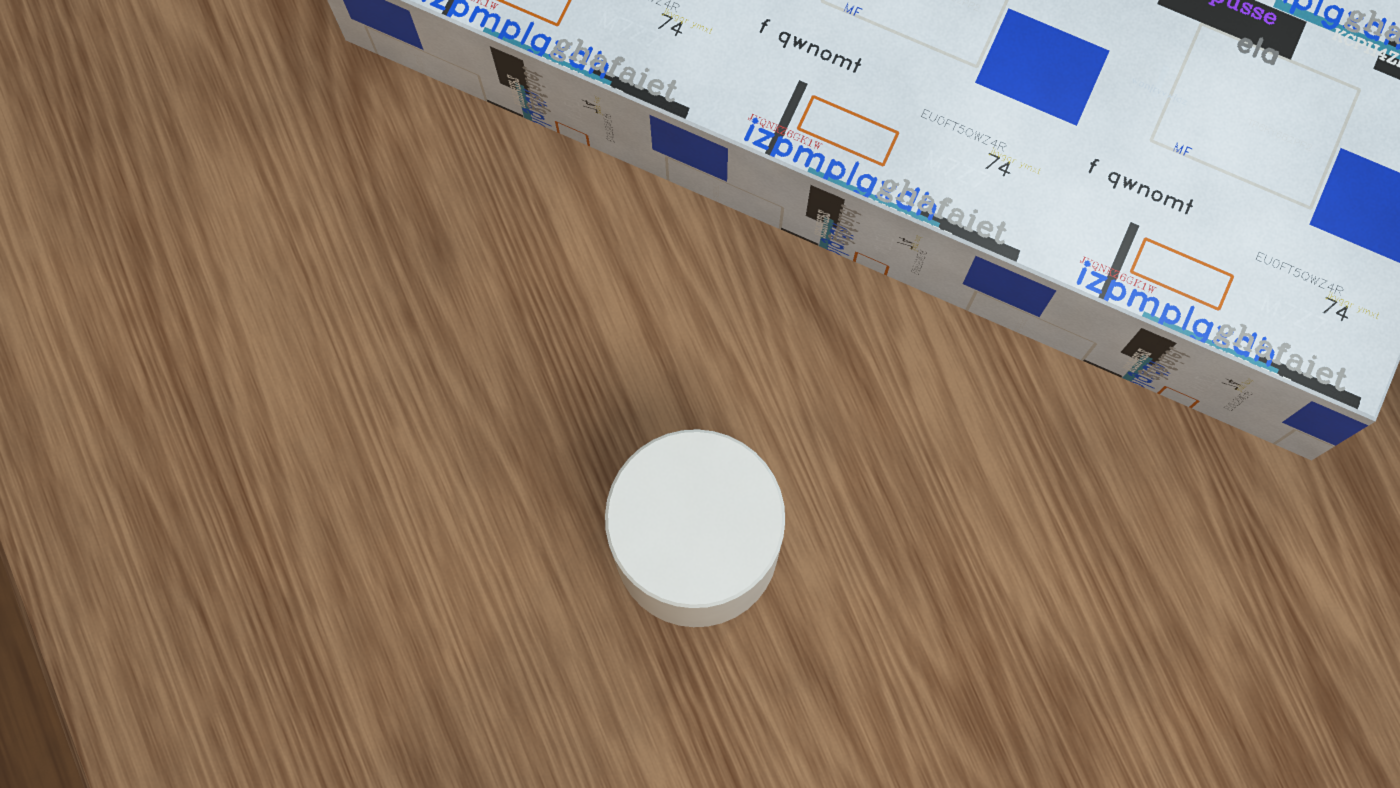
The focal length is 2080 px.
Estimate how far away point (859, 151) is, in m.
0.527
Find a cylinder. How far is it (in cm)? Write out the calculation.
Location: (695, 527)
Endpoints: (606, 528), (783, 528)
Size in pixels = 783 - 606 = 177 px
Real size: about 4.4 cm
Distance from the camera = focal length * real size / size in pixels = 2080 * 4.4 / 177 = 51.7 cm
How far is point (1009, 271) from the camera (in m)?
0.527
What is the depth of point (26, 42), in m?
0.594
